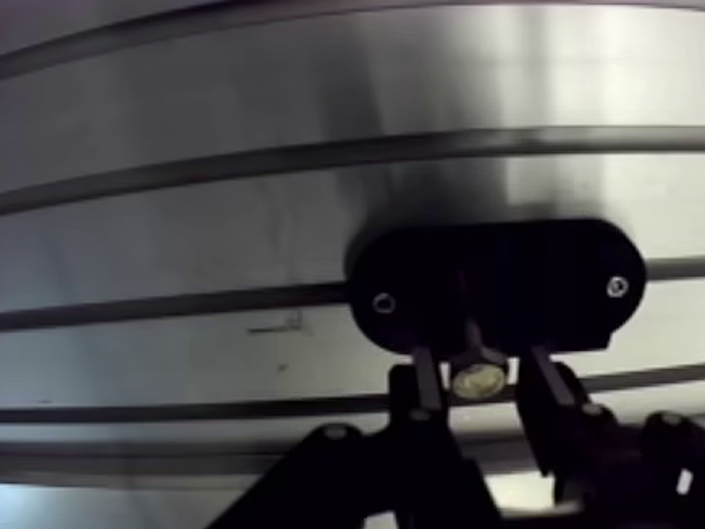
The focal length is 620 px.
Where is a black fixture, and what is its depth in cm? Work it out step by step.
Location: (563, 279)
Endpoints: (350, 299), (646, 280)
Apparent size = √((646 - 350)² + (299 - 280)²) = 297 px
Actual size ≈ 10.4 cm
Depth = focal length · actual size / apparent size = 620 · 10.4 / 297 = 21.7 cm
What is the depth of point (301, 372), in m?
0.23
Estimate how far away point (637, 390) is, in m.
0.24
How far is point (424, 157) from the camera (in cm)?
19.6
